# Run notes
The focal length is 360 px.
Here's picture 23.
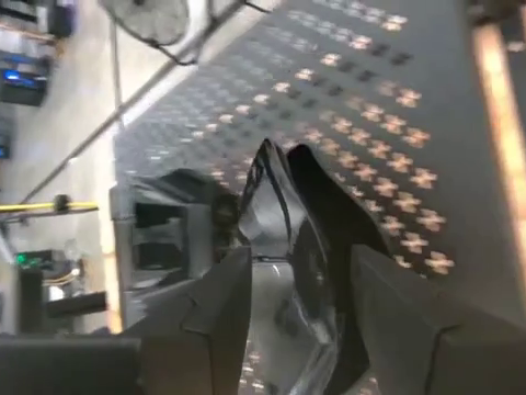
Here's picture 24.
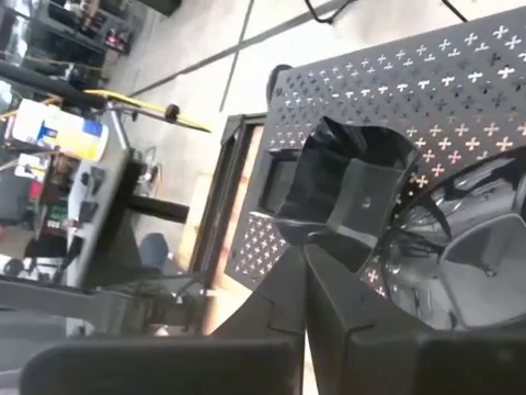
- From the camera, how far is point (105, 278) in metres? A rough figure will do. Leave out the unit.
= 0.96
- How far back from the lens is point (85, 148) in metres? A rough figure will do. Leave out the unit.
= 0.98
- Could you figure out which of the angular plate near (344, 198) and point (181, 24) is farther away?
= point (181, 24)
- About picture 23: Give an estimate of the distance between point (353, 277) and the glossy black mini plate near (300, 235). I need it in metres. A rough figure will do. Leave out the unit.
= 0.03
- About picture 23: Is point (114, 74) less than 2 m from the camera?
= no
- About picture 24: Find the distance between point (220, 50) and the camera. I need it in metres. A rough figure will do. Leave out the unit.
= 3.11
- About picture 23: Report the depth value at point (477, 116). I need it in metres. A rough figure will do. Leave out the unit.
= 0.12
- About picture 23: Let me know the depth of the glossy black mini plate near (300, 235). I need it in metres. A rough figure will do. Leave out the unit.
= 0.13
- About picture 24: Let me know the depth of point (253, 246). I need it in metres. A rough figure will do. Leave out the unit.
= 0.33
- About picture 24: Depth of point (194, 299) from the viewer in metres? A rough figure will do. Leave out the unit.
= 0.64
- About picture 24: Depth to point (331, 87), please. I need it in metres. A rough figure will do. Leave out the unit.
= 0.30
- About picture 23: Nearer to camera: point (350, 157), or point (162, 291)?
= point (350, 157)
